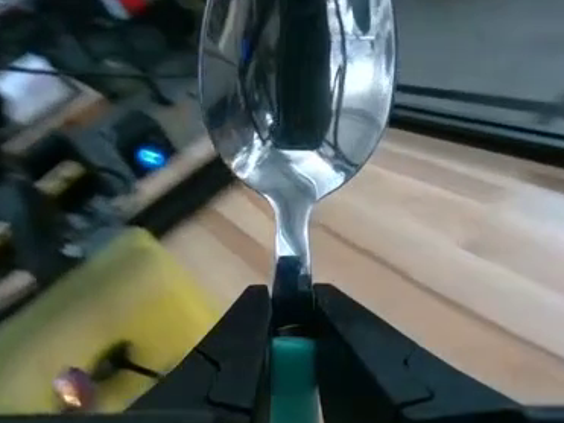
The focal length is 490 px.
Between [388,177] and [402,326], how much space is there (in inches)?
6.71

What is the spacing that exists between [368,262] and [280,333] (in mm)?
294

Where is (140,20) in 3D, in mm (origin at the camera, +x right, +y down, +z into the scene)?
(-1045, -1404, 3642)

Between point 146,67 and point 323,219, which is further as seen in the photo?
point 146,67

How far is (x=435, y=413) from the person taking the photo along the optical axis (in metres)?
0.059

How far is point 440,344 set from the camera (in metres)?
0.302

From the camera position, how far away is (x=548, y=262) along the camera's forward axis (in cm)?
31.6

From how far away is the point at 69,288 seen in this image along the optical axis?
0.489 meters

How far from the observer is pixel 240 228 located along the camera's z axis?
0.497 metres

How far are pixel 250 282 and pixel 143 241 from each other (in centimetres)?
14.3

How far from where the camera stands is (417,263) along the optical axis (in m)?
0.361

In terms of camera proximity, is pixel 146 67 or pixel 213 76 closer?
pixel 213 76

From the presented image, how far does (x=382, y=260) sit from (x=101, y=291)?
29.3 centimetres

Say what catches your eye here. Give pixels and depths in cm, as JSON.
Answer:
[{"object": "teal-handled spoon", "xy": [295, 70], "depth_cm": 9.9}]

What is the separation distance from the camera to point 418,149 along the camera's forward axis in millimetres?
471

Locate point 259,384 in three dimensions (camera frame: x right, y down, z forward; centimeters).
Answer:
(-0.3, 2.3, 6.6)

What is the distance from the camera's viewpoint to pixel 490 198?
0.381 meters

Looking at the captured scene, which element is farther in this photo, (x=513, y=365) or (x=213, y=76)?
(x=513, y=365)
